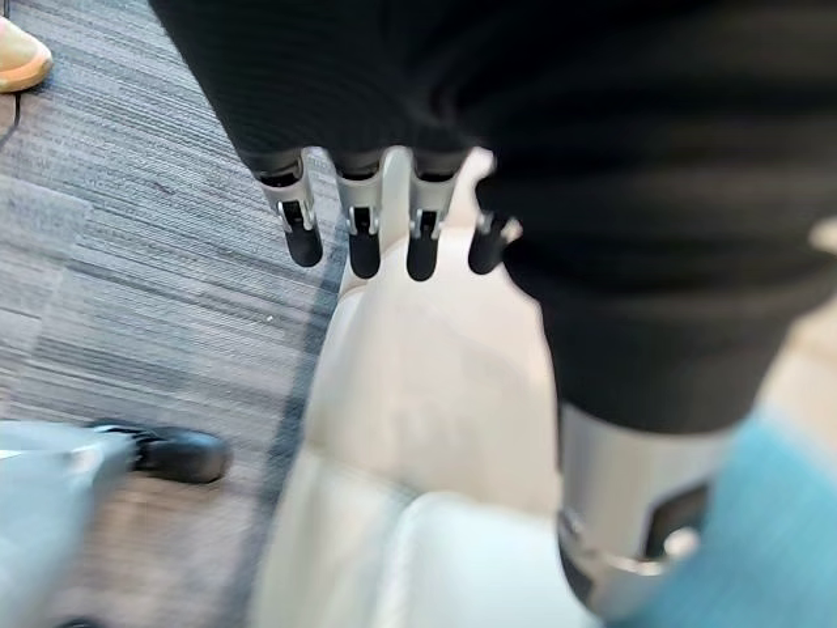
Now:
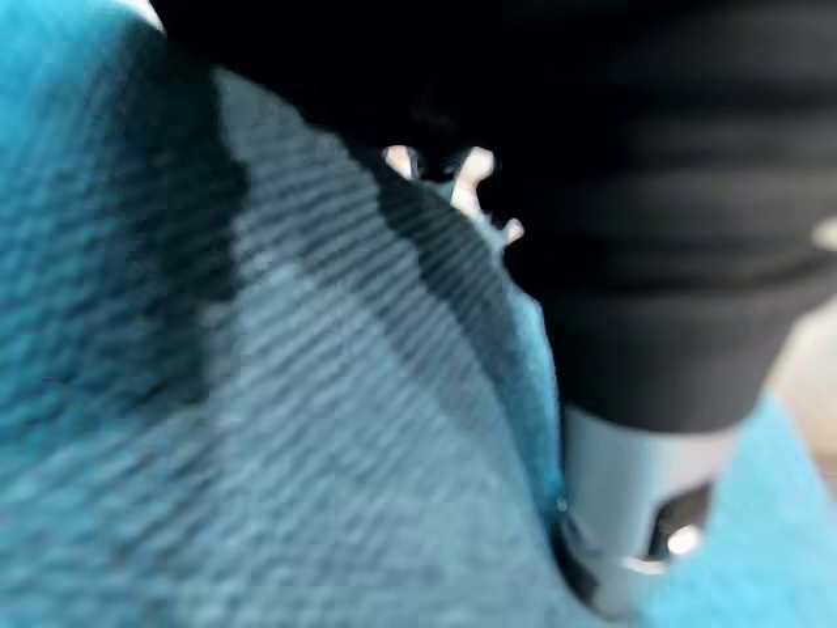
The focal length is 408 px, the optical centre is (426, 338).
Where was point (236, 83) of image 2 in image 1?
out of view
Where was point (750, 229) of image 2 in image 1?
moved
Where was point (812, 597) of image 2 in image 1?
out of view
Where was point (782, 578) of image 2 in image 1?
out of view
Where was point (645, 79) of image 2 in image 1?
on the gripper
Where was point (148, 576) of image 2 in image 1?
out of view
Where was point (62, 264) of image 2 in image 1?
out of view
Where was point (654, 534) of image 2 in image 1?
on the gripper
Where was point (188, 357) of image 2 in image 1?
out of view
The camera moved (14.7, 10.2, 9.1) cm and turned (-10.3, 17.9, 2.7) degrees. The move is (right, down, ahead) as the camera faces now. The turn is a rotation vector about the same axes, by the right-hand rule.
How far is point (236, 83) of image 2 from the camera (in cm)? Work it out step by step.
In image 1: out of view, so can't triangulate
Depth by eye ≈ 7.2 cm
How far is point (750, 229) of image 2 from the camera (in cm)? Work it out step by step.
In image 1: it moved, so can't triangulate
Depth by eye ≈ 4.8 cm
